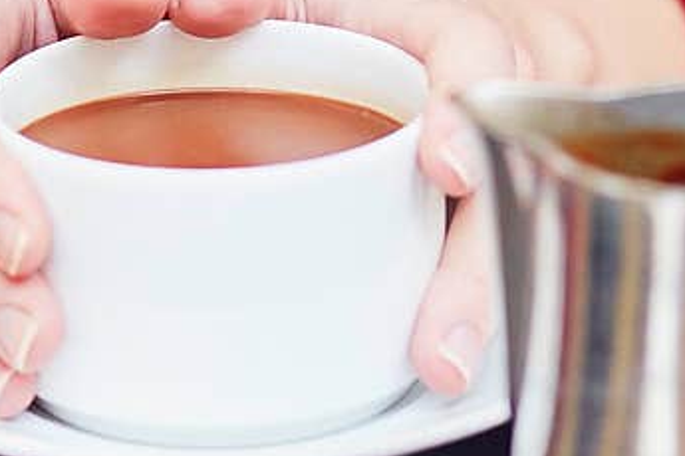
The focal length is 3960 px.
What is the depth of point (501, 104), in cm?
61.9
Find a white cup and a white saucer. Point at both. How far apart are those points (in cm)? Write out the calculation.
White cup: at (229, 242), depth ≈ 68.5 cm
White saucer: at (132, 455), depth ≈ 69.3 cm
Offset in the image plane ≈ 4.1 cm
Depth offset = 69.3 − 68.5 = 0.8 cm
Distance = √(offset in the image plane² + depth offset²) = √(4.1² + 0.8²) = 4.2 cm
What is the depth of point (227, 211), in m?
0.682
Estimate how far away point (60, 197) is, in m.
0.691
